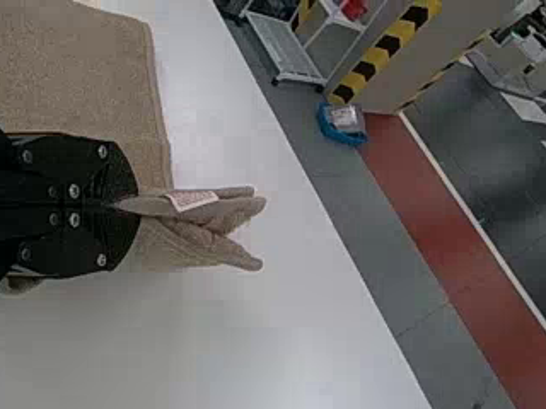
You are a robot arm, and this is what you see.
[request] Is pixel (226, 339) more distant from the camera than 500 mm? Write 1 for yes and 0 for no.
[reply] 0
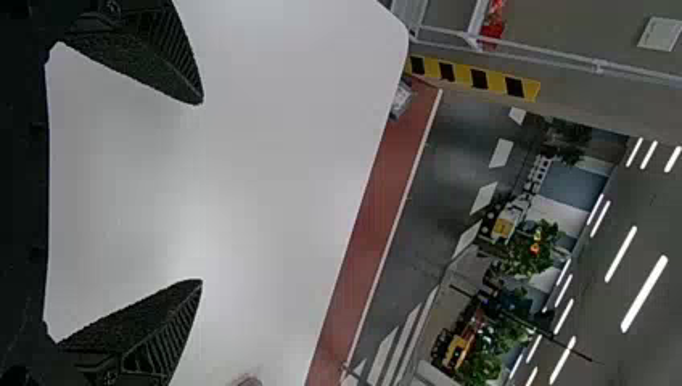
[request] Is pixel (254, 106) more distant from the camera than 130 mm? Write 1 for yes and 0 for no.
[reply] 1
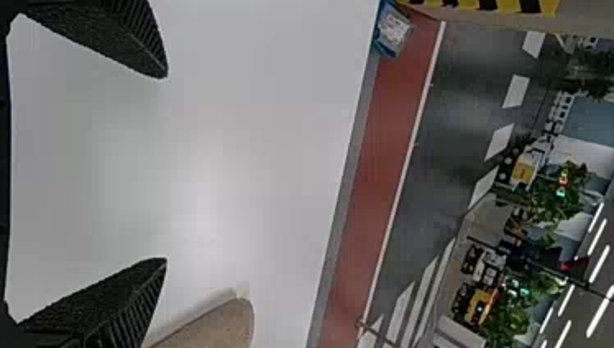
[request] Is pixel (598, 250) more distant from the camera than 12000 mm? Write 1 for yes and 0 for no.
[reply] 0
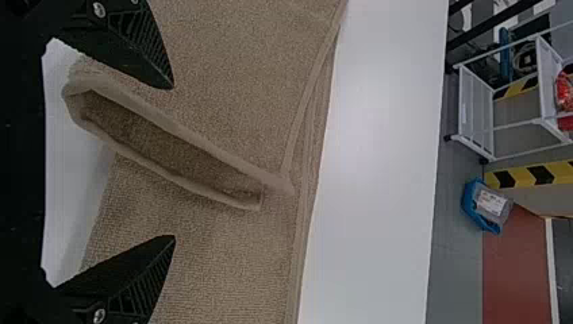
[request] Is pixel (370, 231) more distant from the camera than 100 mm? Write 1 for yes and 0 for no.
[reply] 1
